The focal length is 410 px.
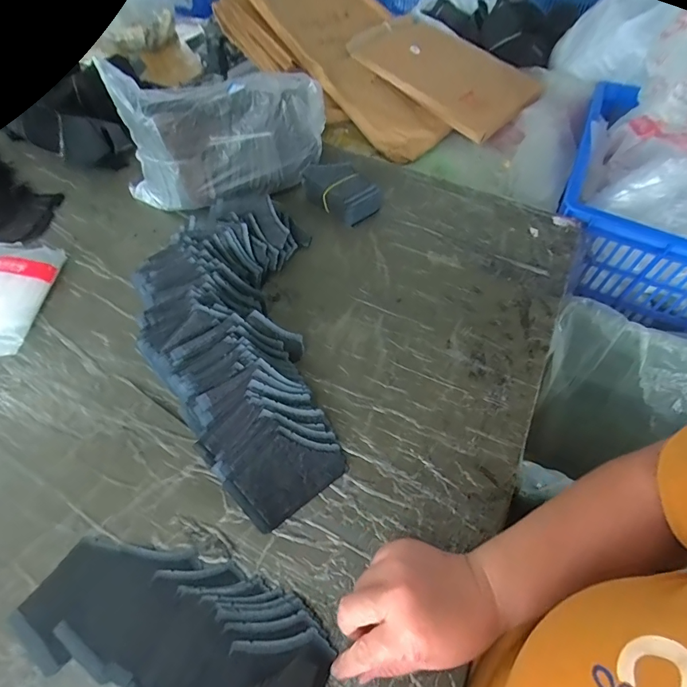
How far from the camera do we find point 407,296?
545 mm

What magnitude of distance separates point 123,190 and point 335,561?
2.042 feet

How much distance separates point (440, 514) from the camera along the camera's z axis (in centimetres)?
38.7

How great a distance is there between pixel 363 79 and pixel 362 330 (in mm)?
564

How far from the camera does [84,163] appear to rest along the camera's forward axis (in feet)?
2.156

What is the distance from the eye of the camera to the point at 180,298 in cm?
45.9

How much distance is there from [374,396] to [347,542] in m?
0.153

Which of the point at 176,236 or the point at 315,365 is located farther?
the point at 176,236

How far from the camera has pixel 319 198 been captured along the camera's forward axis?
2.072 ft

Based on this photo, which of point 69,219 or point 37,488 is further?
point 69,219

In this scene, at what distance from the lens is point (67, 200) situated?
62.7 centimetres

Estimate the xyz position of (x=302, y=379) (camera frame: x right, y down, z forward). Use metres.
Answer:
(-0.045, 0.039, 0.448)

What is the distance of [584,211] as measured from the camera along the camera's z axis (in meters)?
0.606

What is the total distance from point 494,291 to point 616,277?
0.291 metres

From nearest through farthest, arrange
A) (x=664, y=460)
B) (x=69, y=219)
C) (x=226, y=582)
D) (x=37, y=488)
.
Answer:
(x=664, y=460) → (x=226, y=582) → (x=37, y=488) → (x=69, y=219)

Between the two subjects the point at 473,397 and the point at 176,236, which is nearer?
the point at 473,397

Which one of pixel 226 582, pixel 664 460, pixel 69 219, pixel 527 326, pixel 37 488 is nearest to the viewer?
pixel 664 460

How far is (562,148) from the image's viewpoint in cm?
70.9

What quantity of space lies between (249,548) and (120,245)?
1.493 ft

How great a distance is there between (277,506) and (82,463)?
0.208 m

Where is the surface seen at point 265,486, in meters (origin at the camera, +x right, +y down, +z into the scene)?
(-0.074, 0.137, 0.389)

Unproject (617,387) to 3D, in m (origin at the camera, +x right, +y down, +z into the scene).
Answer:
(0.493, 0.079, 0.732)

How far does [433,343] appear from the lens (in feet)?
1.647
